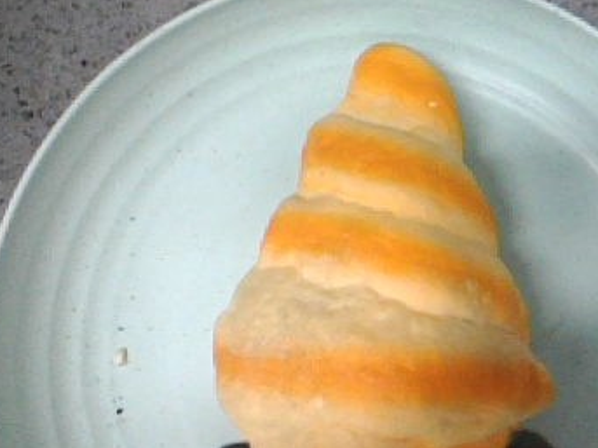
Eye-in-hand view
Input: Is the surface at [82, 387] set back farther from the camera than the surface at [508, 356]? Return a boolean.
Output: True
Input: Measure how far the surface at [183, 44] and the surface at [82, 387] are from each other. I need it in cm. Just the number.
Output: 9.7
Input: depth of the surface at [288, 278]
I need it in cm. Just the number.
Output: 20.7
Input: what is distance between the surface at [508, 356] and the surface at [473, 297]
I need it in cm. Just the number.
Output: 1.6
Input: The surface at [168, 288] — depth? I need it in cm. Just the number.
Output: 24.5
